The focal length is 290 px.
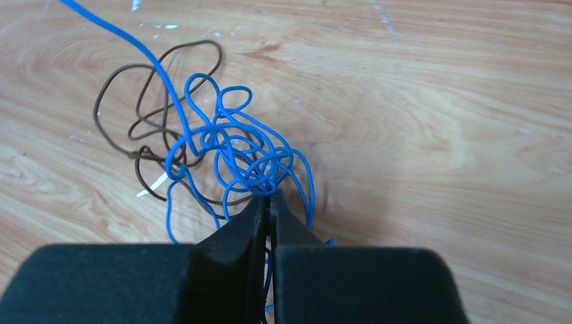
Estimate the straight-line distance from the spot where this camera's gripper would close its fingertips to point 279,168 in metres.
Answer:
0.016

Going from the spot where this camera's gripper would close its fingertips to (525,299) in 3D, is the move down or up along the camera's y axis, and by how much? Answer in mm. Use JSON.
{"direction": "down", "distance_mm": 37}

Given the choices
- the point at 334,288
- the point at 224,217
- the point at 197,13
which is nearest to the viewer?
the point at 334,288

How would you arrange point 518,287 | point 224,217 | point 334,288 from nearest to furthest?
point 334,288 < point 518,287 < point 224,217

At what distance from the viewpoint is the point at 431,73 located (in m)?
0.146

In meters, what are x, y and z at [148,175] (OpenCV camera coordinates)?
(-0.083, 0.010, 0.178)

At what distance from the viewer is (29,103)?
222 mm

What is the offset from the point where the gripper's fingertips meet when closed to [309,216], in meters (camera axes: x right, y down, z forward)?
(0.019, 0.008, -0.005)

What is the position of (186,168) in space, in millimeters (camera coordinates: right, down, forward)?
(-57, 5, 170)

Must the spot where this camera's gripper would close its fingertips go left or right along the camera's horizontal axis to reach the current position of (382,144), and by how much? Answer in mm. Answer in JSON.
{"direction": "right", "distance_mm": 56}

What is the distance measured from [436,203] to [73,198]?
8.58 inches

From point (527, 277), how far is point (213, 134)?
15.7 cm

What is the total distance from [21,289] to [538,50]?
0.629 feet

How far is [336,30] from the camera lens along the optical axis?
16.4cm

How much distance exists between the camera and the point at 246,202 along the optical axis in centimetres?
15.8

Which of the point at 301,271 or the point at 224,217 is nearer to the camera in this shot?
the point at 301,271

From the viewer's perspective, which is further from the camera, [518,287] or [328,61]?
[328,61]

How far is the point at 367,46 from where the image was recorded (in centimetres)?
15.8

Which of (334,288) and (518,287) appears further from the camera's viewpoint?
(518,287)

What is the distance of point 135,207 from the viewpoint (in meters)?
0.176

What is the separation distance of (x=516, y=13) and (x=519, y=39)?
1.4cm

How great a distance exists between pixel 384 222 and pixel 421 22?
0.106m

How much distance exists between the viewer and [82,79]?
0.694 ft

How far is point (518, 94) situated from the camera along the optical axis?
133 mm

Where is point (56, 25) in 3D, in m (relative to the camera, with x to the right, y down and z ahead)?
(-0.183, -0.108, 0.232)

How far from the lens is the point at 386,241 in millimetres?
135

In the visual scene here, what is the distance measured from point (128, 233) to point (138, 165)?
4.2 centimetres
